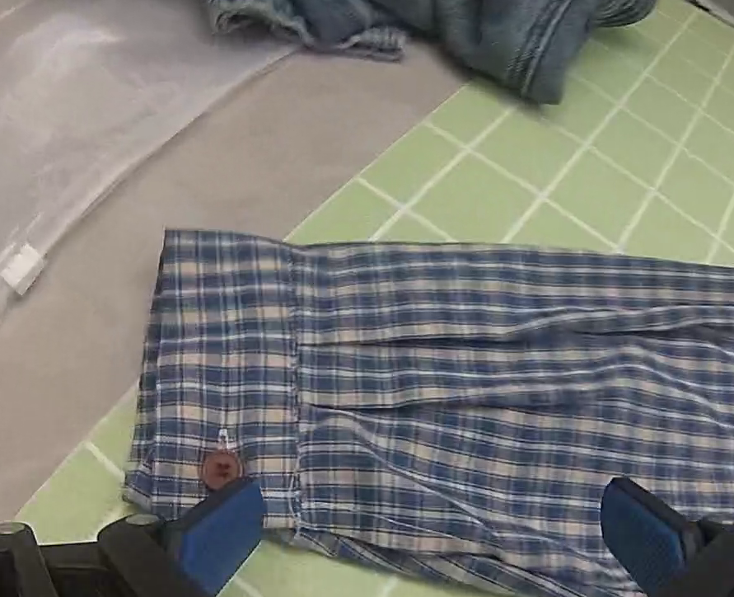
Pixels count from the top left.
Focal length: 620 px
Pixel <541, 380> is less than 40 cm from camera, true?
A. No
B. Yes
B
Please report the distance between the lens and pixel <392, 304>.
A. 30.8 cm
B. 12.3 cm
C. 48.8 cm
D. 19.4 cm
D
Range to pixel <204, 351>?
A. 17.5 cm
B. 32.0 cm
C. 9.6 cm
A
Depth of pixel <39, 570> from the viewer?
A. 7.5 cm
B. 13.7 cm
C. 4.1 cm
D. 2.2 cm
A
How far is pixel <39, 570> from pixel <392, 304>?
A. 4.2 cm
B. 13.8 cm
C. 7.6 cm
B
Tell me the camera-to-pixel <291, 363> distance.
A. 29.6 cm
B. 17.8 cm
B
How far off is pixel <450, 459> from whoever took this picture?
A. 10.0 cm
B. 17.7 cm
B
